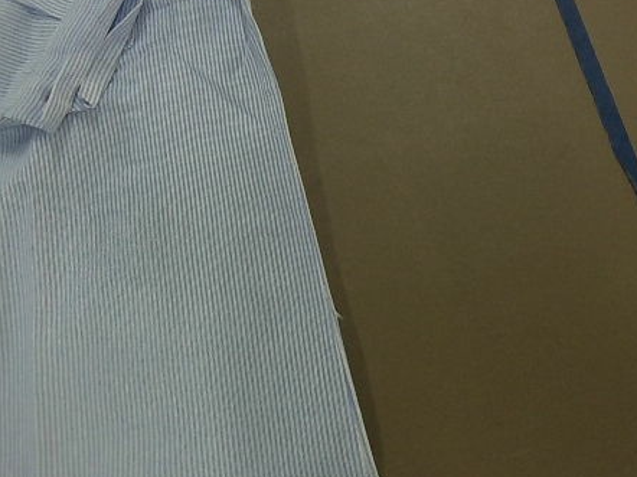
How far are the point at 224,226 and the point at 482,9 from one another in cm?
18.7

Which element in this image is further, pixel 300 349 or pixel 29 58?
pixel 29 58

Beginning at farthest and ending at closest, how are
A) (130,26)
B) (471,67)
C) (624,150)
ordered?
1. (130,26)
2. (471,67)
3. (624,150)

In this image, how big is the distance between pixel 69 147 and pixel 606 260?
28.7cm

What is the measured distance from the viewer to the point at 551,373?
31.1cm

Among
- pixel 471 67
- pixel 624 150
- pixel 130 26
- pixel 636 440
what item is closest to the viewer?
pixel 636 440

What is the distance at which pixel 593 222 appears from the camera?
0.33m

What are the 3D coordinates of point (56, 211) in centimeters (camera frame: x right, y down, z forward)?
(-14.2, -1.5, 36.3)

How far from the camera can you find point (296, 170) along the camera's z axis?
34.9 cm

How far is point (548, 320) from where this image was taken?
1.042 ft

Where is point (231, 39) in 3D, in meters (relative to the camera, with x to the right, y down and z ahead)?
(-0.050, -0.115, 0.381)

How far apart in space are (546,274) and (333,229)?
0.11 m

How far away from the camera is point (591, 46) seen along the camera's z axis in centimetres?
35.0

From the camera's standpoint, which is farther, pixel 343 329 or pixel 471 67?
pixel 471 67

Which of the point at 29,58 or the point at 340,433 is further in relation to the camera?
the point at 29,58

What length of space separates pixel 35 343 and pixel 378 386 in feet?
0.58

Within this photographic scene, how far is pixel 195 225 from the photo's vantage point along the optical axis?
352 mm

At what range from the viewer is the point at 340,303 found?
0.33 metres

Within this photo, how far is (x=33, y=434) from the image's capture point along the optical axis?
33.3 centimetres

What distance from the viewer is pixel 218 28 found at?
385 millimetres

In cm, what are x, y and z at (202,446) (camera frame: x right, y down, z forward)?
(-5.5, 9.8, 32.1)

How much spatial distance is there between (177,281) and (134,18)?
0.16 m

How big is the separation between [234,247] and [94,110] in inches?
4.56
